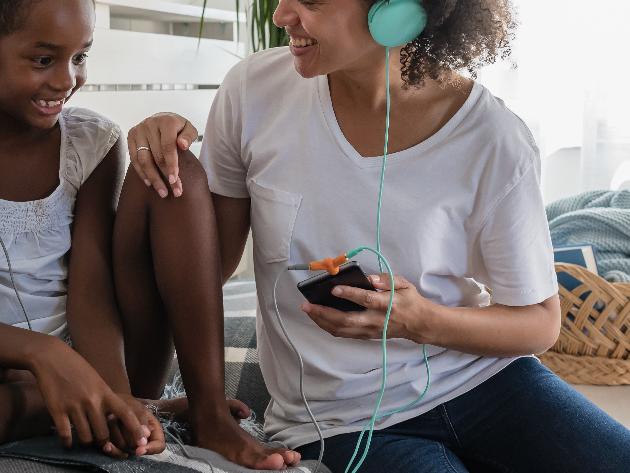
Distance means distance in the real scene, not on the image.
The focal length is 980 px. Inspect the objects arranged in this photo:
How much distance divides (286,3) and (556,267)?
1236 millimetres

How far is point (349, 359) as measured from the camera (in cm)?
127

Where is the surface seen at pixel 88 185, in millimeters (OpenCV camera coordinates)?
(-330, -74, 1411)

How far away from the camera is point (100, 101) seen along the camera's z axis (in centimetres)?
183

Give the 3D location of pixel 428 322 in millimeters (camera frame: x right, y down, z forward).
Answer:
(136, 104, 1186)

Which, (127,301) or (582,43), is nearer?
(127,301)

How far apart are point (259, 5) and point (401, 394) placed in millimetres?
1481

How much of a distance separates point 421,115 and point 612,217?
4.36 feet

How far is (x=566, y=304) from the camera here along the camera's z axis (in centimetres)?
224

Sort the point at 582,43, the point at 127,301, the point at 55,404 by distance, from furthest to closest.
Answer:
the point at 582,43 > the point at 127,301 > the point at 55,404

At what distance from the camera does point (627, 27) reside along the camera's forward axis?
273 centimetres

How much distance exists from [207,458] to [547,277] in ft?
1.62

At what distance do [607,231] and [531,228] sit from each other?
51.3 inches

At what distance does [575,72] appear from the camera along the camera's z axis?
2.80 metres

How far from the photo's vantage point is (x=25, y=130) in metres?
1.39

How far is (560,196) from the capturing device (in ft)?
9.50

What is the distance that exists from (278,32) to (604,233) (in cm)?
96

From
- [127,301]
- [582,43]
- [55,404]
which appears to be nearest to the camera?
[55,404]

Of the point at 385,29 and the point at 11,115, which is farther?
the point at 11,115

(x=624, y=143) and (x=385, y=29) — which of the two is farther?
(x=624, y=143)

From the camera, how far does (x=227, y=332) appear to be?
1.80m

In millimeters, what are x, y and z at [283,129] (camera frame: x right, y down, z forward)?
(-43, -142, 1302)

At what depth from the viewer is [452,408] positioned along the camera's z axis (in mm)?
1299
